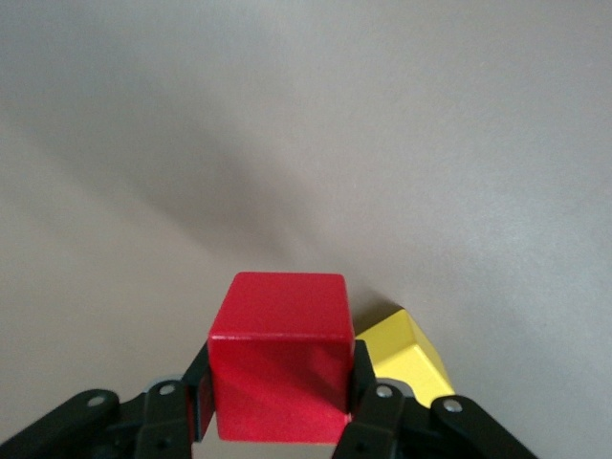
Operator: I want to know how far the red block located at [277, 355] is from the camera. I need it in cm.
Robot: approx. 12.3 centimetres
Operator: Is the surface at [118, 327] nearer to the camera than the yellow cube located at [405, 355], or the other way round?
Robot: the yellow cube located at [405, 355]
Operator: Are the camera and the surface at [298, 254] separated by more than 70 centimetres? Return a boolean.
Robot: false
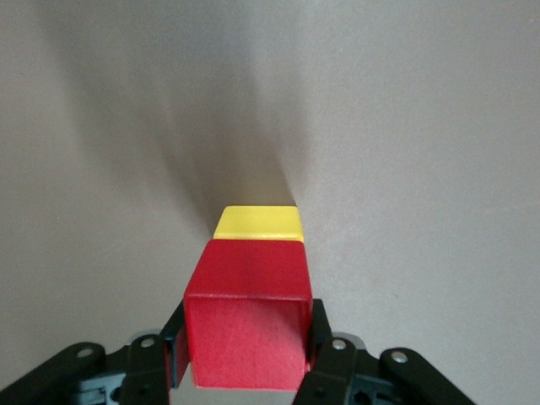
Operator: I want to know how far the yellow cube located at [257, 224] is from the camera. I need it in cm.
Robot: approx. 18.8 centimetres
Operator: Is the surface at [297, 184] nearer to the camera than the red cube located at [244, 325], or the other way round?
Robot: the red cube located at [244, 325]
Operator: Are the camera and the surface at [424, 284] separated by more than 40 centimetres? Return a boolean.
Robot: false
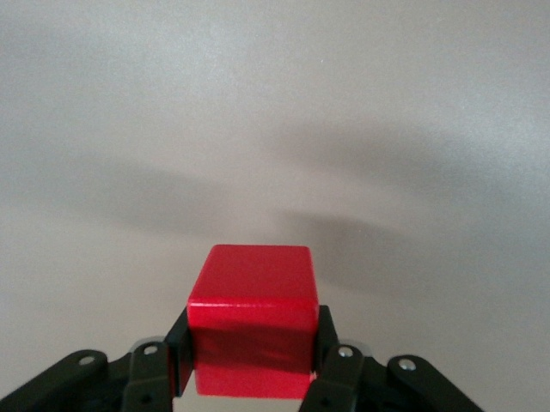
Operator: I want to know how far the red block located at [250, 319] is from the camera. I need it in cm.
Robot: approx. 12.2 centimetres
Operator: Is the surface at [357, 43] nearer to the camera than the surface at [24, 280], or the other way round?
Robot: the surface at [357, 43]
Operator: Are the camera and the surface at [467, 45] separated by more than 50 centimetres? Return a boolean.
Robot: false
